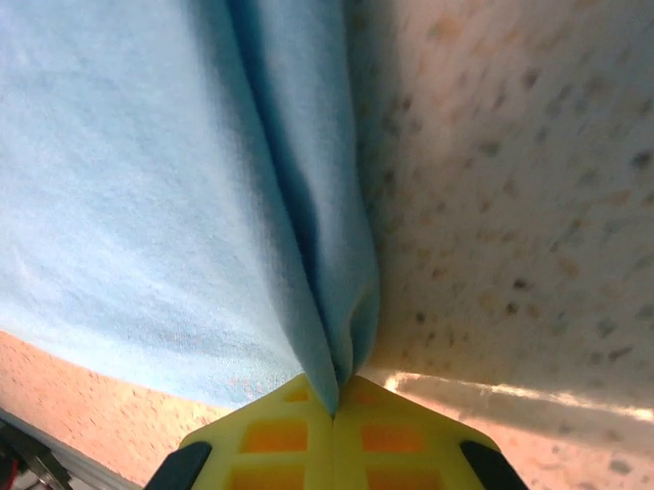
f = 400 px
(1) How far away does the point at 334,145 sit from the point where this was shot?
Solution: The depth is 0.065 metres.
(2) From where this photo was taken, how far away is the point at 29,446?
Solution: It's roughly 0.380 metres from the lens.
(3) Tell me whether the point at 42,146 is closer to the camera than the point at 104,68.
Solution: No
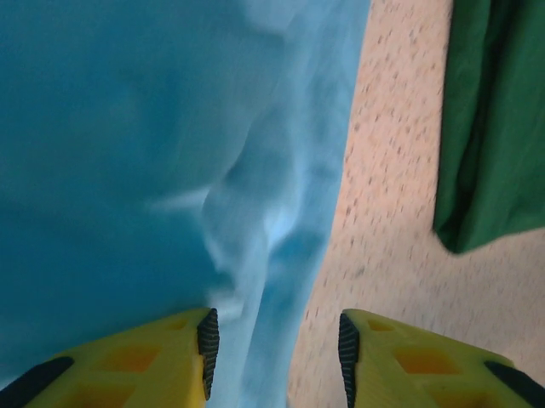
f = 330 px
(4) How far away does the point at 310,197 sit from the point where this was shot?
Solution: The depth is 0.148 metres.
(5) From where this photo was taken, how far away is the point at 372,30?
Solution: It's roughly 0.157 metres from the lens.
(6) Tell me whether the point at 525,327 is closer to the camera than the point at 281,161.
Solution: No
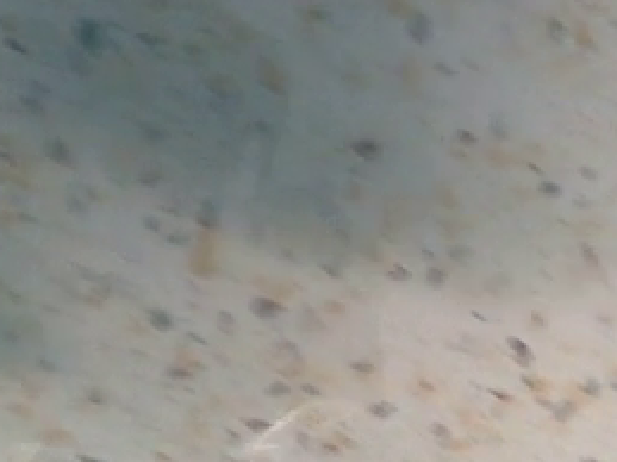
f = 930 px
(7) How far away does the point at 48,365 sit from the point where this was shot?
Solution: The depth is 0.114 metres.
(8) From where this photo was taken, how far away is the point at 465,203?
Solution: It's roughly 0.121 metres from the lens.
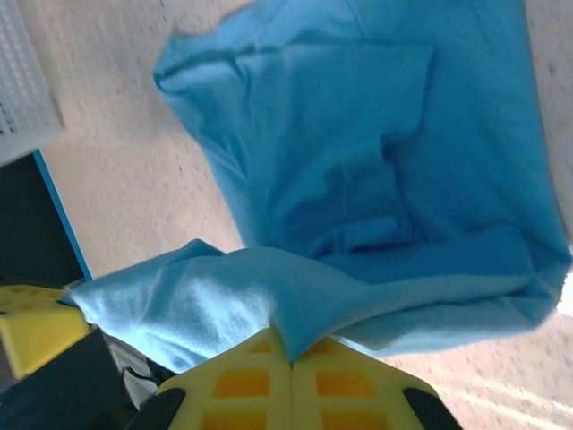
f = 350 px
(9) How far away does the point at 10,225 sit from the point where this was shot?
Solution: The depth is 0.632 metres.
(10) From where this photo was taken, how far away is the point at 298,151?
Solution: It's roughly 0.244 metres from the lens.
